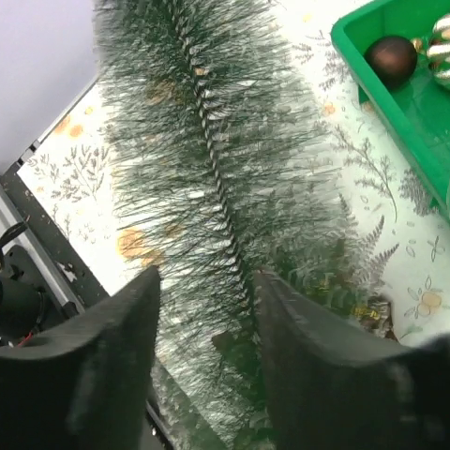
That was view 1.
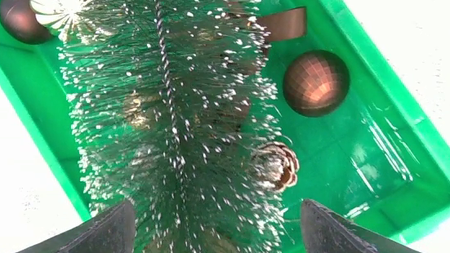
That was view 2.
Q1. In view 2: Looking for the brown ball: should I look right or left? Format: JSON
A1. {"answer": "right"}

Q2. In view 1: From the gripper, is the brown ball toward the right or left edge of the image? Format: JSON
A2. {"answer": "right"}

